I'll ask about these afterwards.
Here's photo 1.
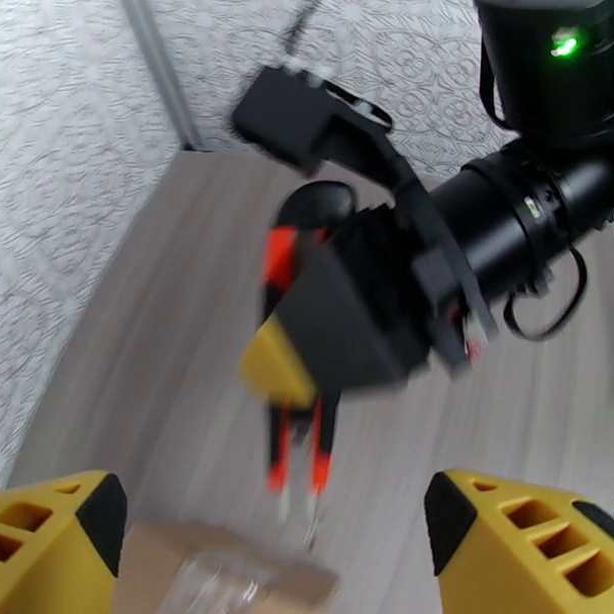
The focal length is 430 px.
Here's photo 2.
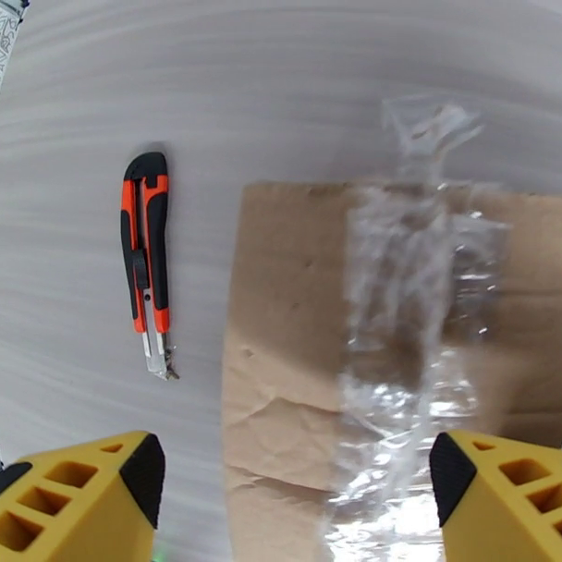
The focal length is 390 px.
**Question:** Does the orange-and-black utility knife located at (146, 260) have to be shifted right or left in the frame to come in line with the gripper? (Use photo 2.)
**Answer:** right

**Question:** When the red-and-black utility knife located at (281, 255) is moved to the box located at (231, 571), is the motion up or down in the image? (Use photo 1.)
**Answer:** down

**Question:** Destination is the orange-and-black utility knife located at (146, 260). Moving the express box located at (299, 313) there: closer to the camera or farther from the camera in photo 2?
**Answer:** farther

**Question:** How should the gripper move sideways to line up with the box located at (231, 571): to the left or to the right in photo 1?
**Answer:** left

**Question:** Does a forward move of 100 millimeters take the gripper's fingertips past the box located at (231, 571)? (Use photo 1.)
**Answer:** yes

